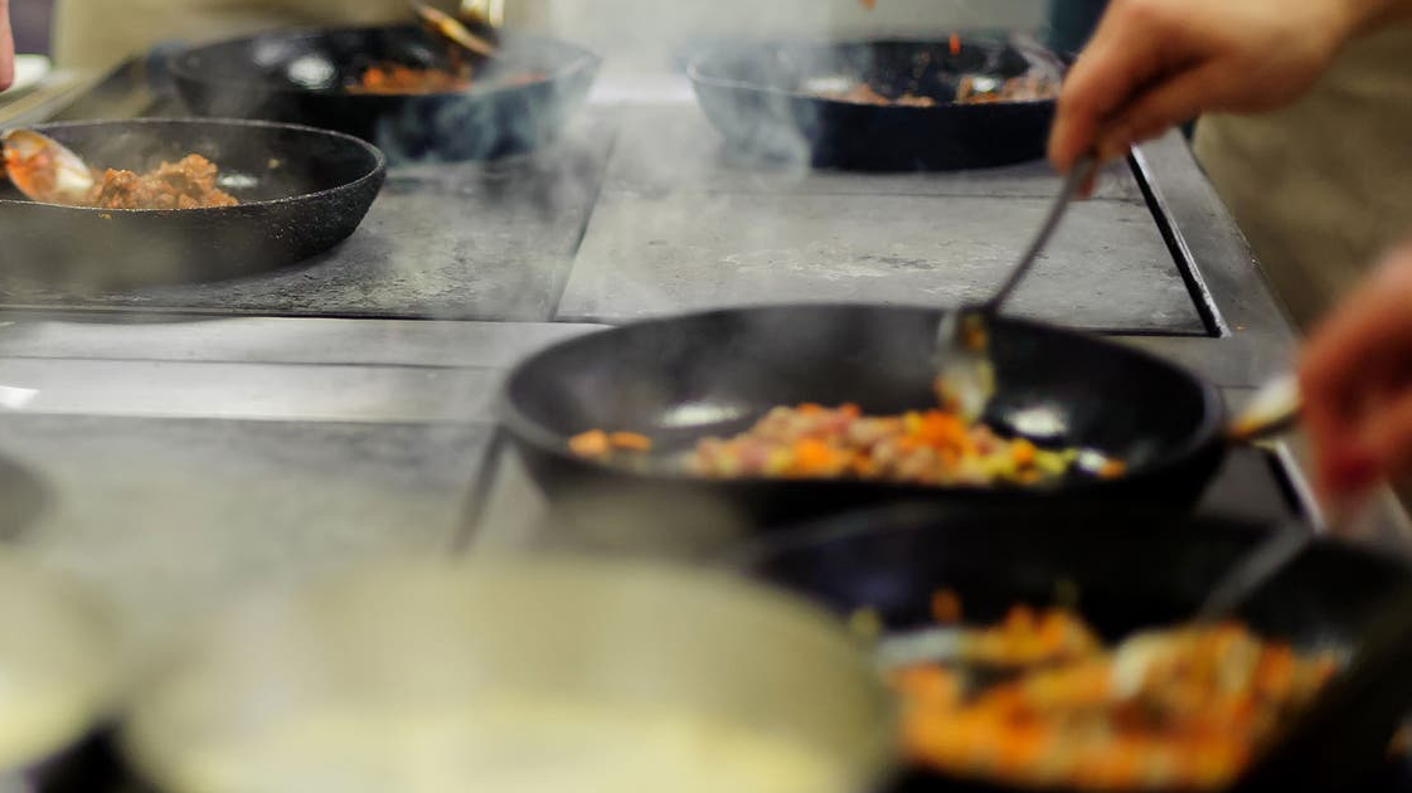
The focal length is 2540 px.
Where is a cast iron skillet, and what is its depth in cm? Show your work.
Location: (843, 369)
Edges: (505, 397), (1218, 413)
Size in pixels = √((1218 - 505)² + (413 - 397)²) = 713 px
Actual size ≈ 27.9 cm
Distance = focal length · actual size / size in pixels = 2540 · 27.9 / 713 = 99.4 cm
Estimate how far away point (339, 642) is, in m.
0.76
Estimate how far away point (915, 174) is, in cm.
138.1
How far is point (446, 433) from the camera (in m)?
0.99
